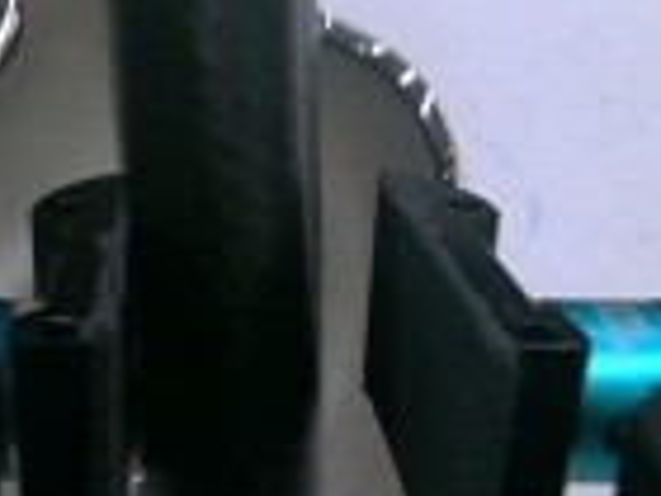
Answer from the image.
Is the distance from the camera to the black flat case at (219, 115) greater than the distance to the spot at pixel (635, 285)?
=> No.
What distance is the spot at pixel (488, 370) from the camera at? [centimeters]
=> 8.2 centimeters.
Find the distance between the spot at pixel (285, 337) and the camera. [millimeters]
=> 97 millimeters.
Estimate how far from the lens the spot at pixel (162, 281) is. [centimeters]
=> 9.6 centimeters.
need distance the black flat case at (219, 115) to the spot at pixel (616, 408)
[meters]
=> 0.042 meters.
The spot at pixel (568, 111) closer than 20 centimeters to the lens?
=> No.
